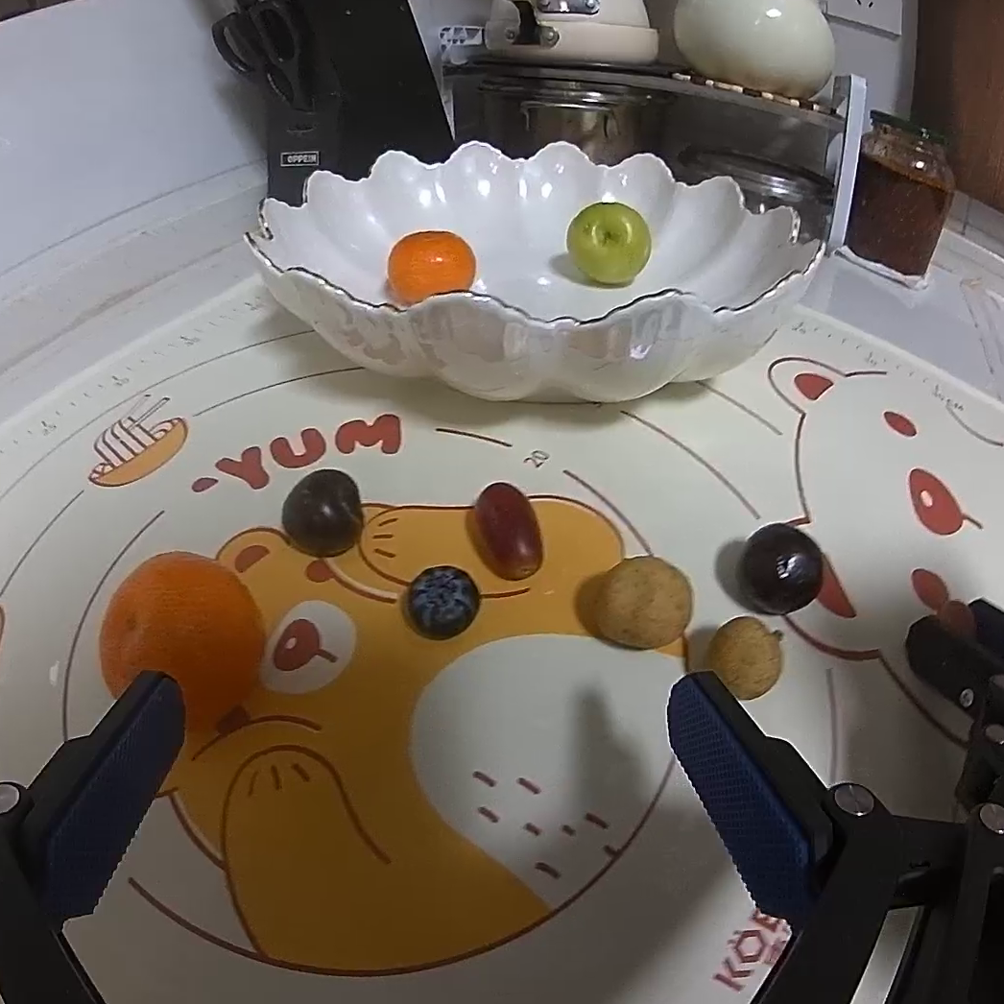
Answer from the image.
[request] Someone mistakenly called the smaller of these two the bigger one. Which did they call bigger, the blueberry or the green apple?
[reply] The blueberry.
[request] If this image were shown on a transparent display and viewed from its front, is the green apple to the right or left of the blueberry?
[reply] Right.
[request] After turning the image a quarter turn clockwise, would the blueberry sit above or below the green apple?
[reply] Above.
[request] Compared with the green apple, is the blueberry the object that calls for a narrower grip from the robot hand?
[reply] Yes.
[request] When painting this scene from back to front, would the red grape near (x=511, y=529) be painted before the green apple?
[reply] No.
